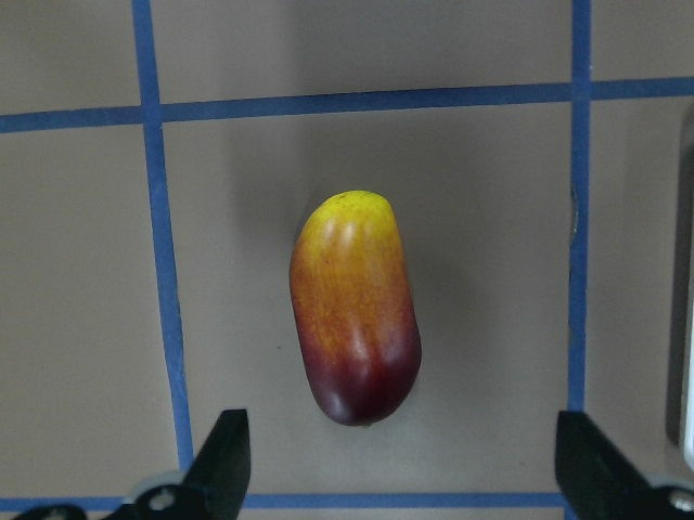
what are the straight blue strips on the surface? strips of blue tape
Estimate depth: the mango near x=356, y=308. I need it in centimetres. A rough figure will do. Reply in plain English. It's roughly 26 centimetres from the lens.
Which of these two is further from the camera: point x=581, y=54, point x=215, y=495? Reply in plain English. Point x=581, y=54, I'd say.
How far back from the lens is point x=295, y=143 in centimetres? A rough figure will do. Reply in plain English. Close to 29 centimetres.
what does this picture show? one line A wrist-camera view of a yellow-to-maroon fruit-like item lying inside a blue-taped square on a beige-gray surface, with black gripper fingers in the bottom corners.
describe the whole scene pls A single oblong fruit, possibly a toy, sits on a flat grayish-beige surface, yellow at the top and fading through orange to dark maroon at the bottom. Blue tape lines cross the surface and form a box around it. Black gripper fingers show at the bottom corners, and part of a light-colored object is at the right edge.
